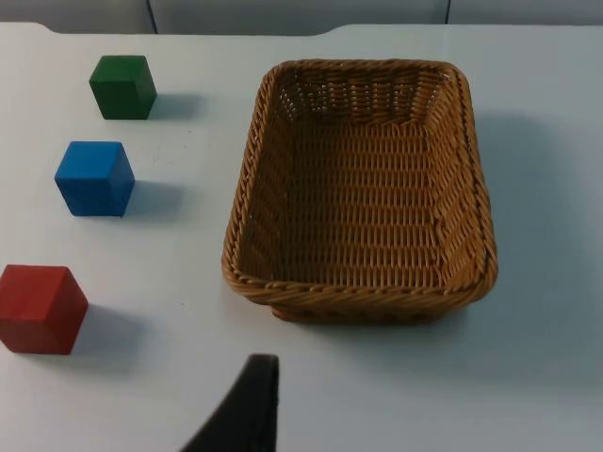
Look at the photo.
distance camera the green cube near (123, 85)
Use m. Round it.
0.61
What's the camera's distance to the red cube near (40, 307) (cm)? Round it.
41
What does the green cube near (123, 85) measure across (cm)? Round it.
7
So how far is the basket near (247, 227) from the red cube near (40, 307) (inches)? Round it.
6
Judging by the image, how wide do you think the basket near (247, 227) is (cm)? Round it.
20
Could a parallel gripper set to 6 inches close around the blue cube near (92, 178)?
Yep.
